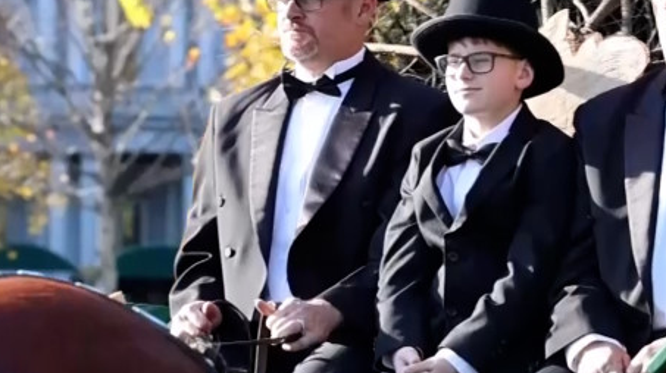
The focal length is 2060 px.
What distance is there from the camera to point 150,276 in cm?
3059

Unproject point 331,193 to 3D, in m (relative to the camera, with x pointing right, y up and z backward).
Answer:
(0.00, -0.02, -4.96)

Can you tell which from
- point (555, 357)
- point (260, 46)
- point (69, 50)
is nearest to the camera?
point (555, 357)

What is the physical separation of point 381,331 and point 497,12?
2.53 feet

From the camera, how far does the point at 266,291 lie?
16.6ft

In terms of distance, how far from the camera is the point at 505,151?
4.67 metres

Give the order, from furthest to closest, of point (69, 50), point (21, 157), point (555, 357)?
point (69, 50), point (21, 157), point (555, 357)

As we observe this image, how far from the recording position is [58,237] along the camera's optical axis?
114 ft

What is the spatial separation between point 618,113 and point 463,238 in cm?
45

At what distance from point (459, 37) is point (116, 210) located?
80.8ft

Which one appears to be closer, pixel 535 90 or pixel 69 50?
pixel 535 90

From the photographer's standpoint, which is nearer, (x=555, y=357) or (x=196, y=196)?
(x=555, y=357)

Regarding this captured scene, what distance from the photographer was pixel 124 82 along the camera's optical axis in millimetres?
28166

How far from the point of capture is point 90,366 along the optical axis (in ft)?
11.0

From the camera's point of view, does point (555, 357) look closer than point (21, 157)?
Yes

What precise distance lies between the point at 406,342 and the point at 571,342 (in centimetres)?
42

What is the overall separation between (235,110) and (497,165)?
97 cm

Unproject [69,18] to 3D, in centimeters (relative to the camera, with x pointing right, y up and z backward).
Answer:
(-368, 236, -2902)

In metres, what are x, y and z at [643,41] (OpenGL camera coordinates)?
(0.81, 0.38, -5.35)

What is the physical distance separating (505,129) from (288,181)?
2.20 ft

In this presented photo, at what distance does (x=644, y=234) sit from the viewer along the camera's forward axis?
175 inches

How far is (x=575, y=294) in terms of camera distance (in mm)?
4474

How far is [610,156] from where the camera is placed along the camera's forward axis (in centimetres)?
459
